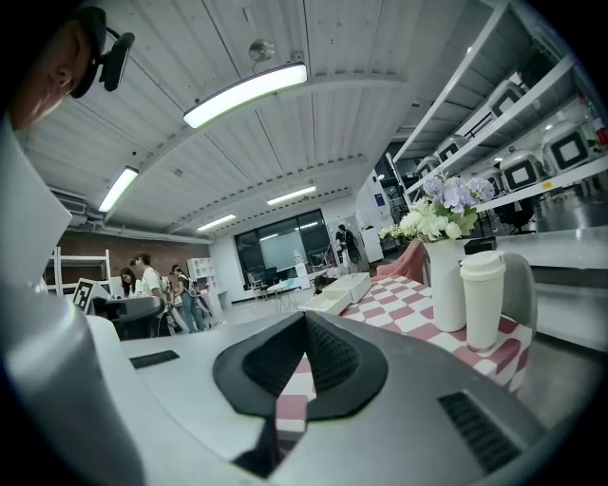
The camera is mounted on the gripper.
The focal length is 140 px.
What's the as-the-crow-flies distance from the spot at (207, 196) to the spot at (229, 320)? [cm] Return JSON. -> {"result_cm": 310}
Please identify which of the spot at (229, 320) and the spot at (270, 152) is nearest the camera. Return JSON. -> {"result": "spot at (270, 152)"}
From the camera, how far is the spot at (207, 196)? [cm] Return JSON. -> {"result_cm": 286}
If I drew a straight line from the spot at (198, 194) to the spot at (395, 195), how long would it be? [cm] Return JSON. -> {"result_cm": 661}
